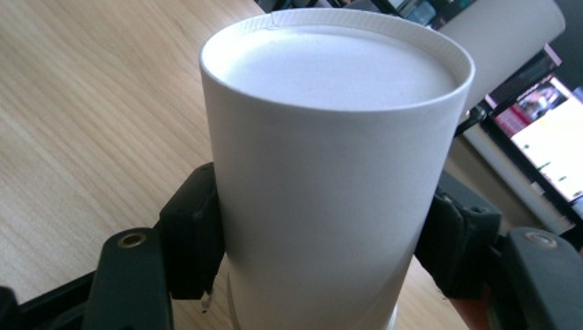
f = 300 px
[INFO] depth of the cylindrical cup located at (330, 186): 48 mm
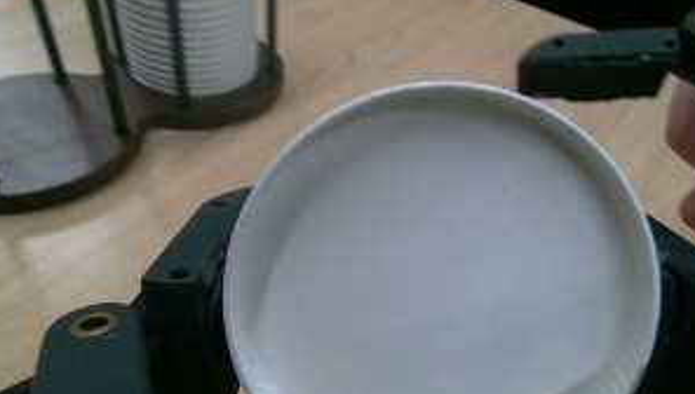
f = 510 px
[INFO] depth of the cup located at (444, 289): 80 mm
